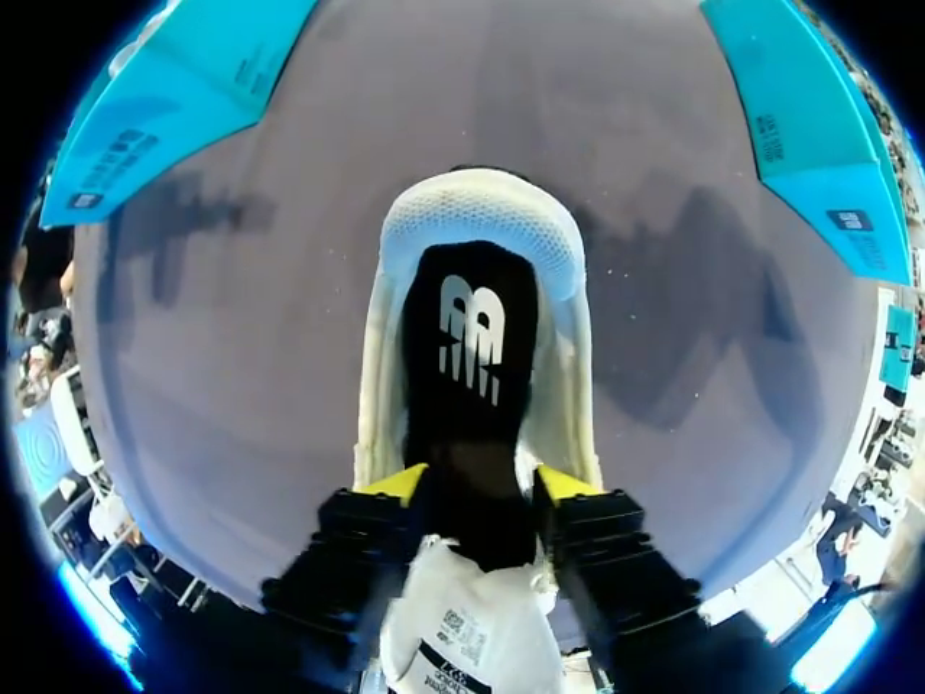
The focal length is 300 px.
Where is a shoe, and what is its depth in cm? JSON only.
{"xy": [477, 379], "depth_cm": 13.9}
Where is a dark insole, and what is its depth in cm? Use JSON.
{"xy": [470, 304], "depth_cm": 13.0}
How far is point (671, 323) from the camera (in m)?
0.177
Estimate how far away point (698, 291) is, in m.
0.172
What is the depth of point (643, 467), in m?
0.204
